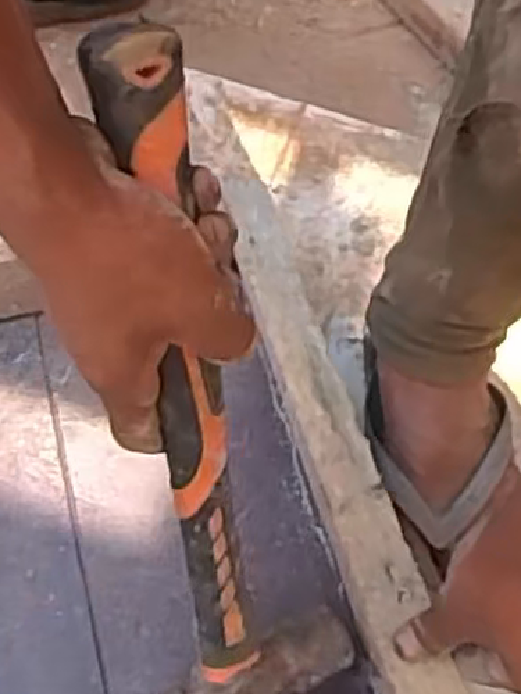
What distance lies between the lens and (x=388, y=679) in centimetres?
51.1

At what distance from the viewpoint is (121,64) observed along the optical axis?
346 mm

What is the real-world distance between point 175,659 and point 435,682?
0.496ft

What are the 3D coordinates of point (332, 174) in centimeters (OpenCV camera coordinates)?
(6.0, -14.5, 80.9)

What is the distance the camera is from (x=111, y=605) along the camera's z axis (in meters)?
0.573

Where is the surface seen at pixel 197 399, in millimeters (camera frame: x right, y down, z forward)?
(-28, 23, 420)

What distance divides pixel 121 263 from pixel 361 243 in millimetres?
454

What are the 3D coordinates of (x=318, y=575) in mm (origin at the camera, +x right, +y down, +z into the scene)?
(36, 143, 597)

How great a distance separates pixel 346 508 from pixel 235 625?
0.112 m

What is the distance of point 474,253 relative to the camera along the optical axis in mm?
541

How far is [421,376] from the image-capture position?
0.620m

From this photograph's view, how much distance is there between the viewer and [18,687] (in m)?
0.542

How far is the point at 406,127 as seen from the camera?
33.56 inches

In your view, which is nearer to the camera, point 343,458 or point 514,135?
point 514,135

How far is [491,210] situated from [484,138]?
41 millimetres

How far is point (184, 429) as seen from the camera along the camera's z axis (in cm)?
42.7

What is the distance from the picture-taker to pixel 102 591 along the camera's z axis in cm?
57.7

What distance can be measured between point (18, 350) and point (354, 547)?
10.98 inches

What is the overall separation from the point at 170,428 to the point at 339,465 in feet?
0.582
